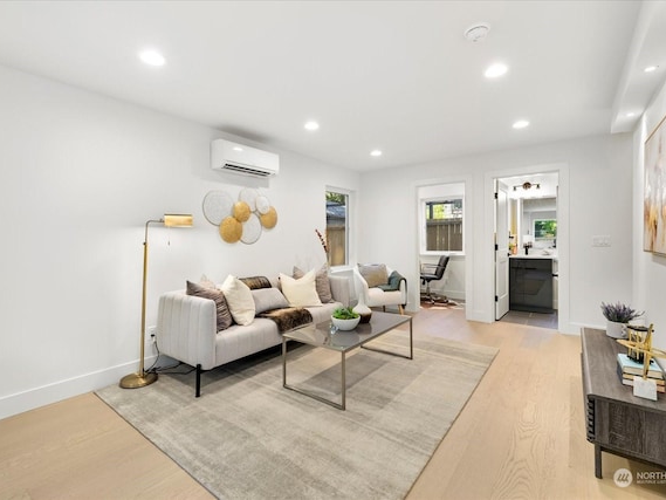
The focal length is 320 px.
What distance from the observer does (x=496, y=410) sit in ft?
7.65

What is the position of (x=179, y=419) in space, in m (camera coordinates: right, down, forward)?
(-1.07, 1.19, 2.23)

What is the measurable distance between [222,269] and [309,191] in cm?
190

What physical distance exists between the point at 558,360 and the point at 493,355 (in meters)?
0.62

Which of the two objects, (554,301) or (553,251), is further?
(553,251)

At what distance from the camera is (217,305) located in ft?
9.48

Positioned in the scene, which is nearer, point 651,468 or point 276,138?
point 651,468

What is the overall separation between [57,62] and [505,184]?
565 cm

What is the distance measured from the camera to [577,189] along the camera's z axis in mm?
4057

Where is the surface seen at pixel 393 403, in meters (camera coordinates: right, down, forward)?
(0.46, 1.16, 2.41)

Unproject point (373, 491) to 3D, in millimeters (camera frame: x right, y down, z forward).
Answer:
(202, 1192, 1581)

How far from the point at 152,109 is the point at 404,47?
2.41 m

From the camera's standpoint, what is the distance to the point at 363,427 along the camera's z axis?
6.90 ft

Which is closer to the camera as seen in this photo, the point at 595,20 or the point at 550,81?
the point at 595,20

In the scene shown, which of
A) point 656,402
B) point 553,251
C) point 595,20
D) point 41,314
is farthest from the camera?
point 553,251

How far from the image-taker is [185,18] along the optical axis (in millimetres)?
1826

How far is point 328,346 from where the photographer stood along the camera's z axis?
7.98ft

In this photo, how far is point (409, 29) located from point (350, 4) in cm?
43

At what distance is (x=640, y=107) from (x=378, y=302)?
3.55 m

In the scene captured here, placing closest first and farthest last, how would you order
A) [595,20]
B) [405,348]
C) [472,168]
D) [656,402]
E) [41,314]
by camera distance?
[656,402] < [595,20] < [41,314] < [405,348] < [472,168]

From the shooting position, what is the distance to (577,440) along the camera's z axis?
198 cm

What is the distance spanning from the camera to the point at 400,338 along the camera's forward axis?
3968mm

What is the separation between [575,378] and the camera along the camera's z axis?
2825 mm
